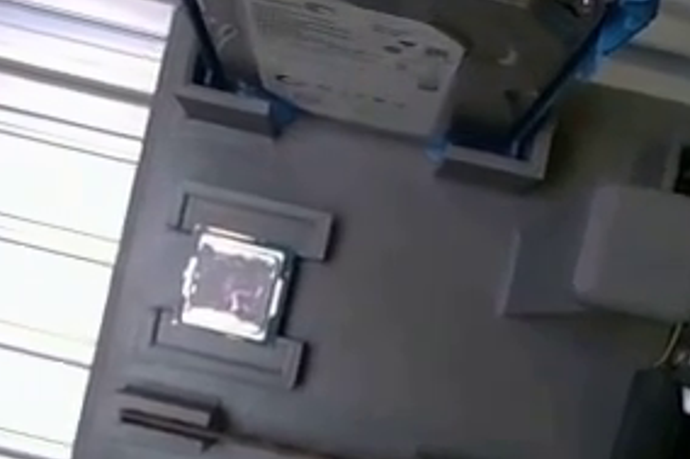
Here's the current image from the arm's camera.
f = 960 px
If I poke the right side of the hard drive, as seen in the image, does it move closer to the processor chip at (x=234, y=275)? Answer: yes
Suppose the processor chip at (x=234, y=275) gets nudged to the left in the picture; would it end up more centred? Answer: no
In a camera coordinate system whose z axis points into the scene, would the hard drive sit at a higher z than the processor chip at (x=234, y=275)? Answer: no
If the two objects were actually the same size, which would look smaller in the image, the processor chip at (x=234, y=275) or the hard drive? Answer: the processor chip
